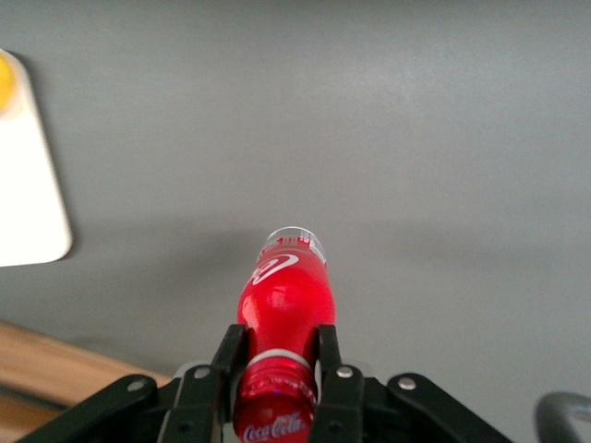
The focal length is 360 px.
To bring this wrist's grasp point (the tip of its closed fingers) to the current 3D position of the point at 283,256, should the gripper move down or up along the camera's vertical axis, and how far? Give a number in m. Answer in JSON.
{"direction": "up", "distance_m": 0.033}

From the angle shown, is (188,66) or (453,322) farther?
(453,322)

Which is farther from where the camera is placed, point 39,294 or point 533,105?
point 39,294

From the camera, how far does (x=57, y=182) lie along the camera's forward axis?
467 mm

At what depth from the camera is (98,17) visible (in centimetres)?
42.7

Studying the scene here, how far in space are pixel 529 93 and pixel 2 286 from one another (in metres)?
0.77

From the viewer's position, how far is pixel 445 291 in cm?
52.4

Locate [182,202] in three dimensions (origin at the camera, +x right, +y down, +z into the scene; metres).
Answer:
(-0.158, -0.026, 0.479)

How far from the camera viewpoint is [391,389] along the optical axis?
0.10m

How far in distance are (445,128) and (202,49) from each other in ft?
1.08

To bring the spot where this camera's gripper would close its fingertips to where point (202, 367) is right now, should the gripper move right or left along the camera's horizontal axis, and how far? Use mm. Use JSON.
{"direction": "left", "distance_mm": 22}

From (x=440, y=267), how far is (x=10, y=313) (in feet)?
2.05

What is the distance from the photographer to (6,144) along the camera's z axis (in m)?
0.45

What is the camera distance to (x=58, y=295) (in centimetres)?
50.2

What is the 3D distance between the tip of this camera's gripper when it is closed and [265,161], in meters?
0.35

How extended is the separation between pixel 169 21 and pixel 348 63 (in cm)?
22.6

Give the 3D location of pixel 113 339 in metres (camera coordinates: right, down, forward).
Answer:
(-0.275, 0.173, 0.520)

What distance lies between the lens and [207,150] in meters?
0.47

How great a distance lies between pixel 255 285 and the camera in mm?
184

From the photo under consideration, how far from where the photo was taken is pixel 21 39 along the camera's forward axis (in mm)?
429

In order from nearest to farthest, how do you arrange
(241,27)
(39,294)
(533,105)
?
(241,27) < (533,105) < (39,294)

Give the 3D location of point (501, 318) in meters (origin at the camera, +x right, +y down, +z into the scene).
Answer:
(0.309, 0.148, 0.539)

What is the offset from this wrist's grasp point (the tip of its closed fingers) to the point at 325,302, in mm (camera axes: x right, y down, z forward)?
(23, -13, 24)

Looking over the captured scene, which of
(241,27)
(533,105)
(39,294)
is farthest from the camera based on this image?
(39,294)

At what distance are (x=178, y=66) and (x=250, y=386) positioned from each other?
42.7 cm

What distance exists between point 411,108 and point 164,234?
14.61 inches

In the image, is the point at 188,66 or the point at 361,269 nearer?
the point at 188,66
